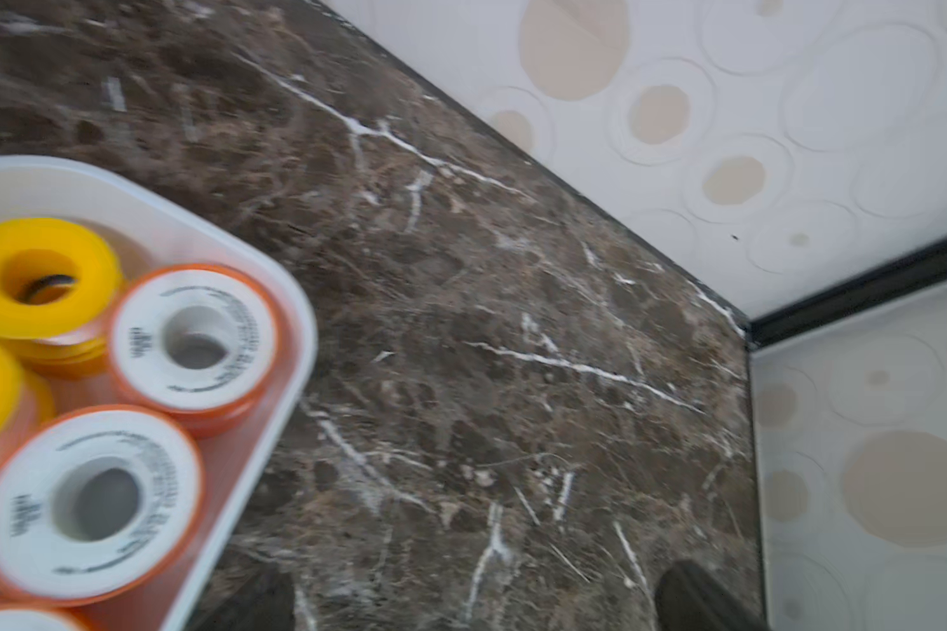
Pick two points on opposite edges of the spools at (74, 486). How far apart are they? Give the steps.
Actual span: about 6.9 cm
Endpoints: (34, 436), (146, 576)
Span in pixels = sqrt((146 - 34)^2 + (576 - 436)^2) = 179 px
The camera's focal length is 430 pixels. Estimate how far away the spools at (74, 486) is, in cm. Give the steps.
Distance from the camera = focal length * actual span / span in pixels = 430 * 6.9 / 179 = 16.6 cm
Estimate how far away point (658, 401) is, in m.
0.427
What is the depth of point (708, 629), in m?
0.076
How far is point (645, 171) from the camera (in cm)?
48.2
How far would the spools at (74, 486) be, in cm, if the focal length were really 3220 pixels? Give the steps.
Distance from the camera = focal length * actual span / span in pixels = 3220 * 6.9 / 179 = 124.1 cm
